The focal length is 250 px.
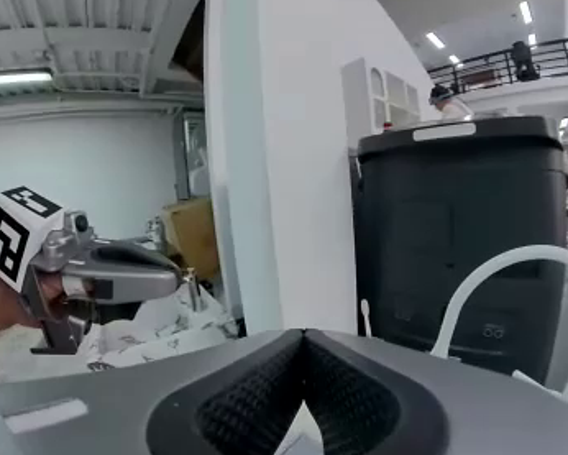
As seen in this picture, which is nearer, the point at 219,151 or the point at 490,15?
the point at 219,151

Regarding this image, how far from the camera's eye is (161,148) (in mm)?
3549

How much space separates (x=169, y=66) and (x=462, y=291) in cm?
324.6

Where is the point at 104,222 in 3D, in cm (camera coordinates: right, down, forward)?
(-259.0, -2.8, 319.7)

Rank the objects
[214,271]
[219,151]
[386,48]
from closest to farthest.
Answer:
[219,151], [214,271], [386,48]

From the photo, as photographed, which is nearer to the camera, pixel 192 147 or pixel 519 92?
pixel 192 147

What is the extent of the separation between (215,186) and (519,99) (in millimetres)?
5723

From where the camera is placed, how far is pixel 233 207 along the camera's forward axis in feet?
2.071

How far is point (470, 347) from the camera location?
1.624 feet

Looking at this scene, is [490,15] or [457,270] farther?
[490,15]

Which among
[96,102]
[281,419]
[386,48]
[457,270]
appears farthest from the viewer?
[96,102]

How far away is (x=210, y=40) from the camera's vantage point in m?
1.263

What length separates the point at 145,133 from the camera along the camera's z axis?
339.7cm

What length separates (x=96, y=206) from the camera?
122.81 inches

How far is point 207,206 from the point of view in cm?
155.5

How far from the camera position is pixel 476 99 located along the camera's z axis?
12.794ft

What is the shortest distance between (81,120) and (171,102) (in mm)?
1369

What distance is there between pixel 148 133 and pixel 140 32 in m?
1.711

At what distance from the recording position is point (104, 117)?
9.975ft

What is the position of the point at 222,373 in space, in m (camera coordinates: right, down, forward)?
(-0.019, 0.045, 0.071)

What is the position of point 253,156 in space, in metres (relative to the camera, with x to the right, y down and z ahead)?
(-0.065, -0.147, 0.504)

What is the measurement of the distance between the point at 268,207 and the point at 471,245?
1.513 ft

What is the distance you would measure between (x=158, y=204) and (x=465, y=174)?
392.1 centimetres
